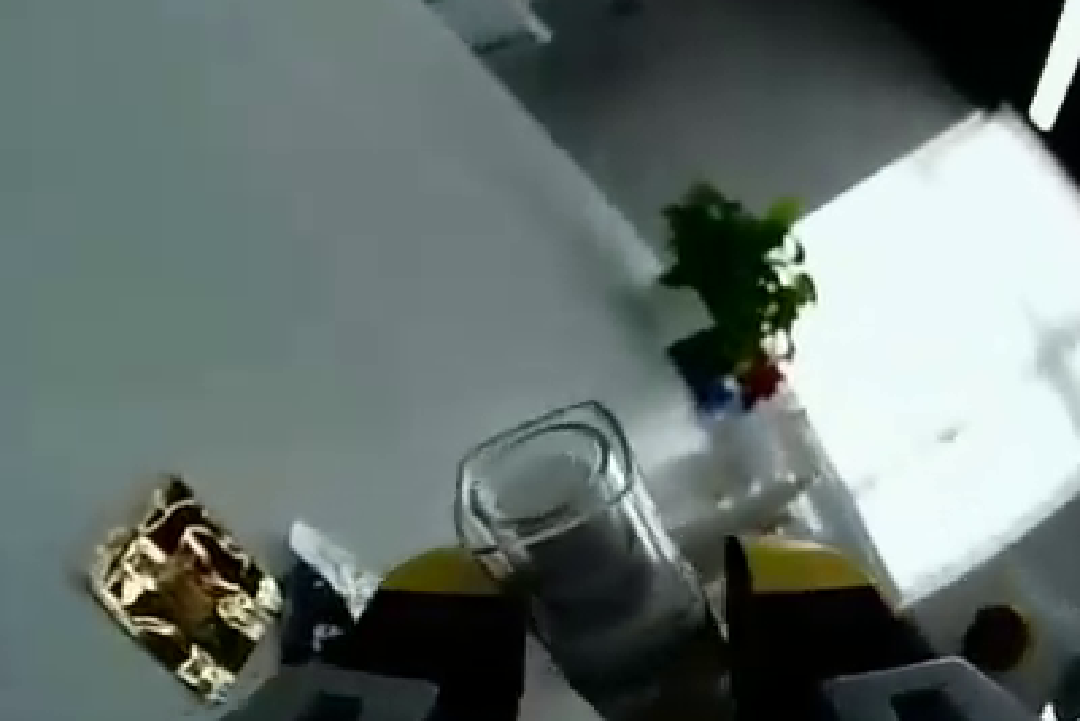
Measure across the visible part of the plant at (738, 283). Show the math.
Actual size ≈ 35.6 cm
Edge pixels: (719, 194), (758, 370)
Size in pixels = sqrt((758 - 719)^2 + (370 - 194)^2) = 180 px
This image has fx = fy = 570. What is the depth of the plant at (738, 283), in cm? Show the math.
Depth = focal length * actual size / size in pixels = 570 * 35.6 / 180 = 112.7 cm
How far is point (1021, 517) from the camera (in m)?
1.877
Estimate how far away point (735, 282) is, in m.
1.030
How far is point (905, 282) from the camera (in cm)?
233.2
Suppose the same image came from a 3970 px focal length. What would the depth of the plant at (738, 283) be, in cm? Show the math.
Depth = focal length * actual size / size in pixels = 3970 * 35.6 / 180 = 785.2 cm
